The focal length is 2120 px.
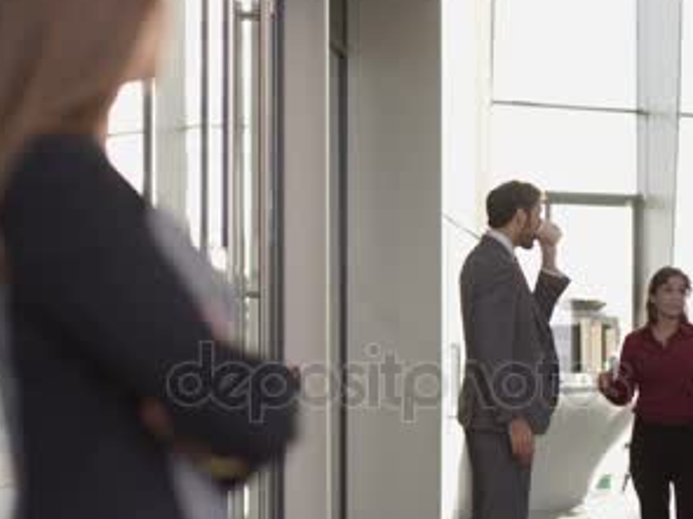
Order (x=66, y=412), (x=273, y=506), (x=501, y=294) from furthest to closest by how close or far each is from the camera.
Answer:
(x=273, y=506) → (x=501, y=294) → (x=66, y=412)

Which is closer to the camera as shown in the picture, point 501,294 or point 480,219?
point 501,294

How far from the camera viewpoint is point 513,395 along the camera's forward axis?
295 inches

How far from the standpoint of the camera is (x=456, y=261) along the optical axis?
1360cm

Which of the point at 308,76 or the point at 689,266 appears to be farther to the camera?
the point at 689,266

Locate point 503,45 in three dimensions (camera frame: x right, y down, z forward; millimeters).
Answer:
(1378, -1872, 18513)

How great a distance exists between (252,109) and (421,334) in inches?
129

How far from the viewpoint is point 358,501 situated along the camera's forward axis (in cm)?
1200

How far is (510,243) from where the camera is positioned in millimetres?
7733

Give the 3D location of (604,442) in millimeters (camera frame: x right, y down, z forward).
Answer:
(1918, 1360, 15708)

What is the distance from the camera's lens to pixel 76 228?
69.8 inches

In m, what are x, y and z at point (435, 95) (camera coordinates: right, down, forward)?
(0.51, -0.93, 11.98)

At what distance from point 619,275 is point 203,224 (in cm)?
1199

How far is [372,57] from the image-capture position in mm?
12081

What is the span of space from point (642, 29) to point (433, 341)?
25.4ft

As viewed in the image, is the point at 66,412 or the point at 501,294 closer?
the point at 66,412

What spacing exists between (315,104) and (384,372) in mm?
2802

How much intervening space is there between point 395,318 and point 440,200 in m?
0.71

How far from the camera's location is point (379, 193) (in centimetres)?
1200

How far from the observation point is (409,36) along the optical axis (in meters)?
12.1

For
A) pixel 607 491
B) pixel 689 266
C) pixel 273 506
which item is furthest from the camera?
pixel 607 491

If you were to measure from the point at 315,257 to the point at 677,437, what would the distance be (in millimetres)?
2490

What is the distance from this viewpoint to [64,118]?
1.82 metres
